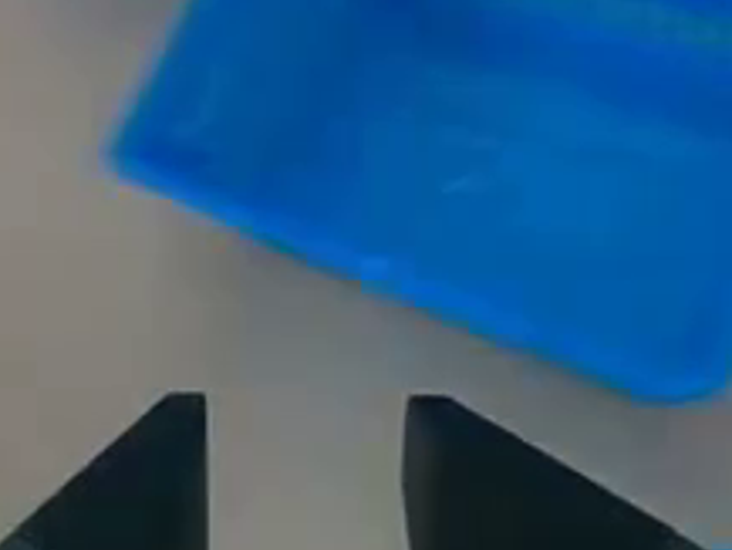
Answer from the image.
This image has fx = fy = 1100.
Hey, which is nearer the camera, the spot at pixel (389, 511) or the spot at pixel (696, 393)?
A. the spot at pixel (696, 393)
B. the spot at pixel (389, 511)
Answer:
A
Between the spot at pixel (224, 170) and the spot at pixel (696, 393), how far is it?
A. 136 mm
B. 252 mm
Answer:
A
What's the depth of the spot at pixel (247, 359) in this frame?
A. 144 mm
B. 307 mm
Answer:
B
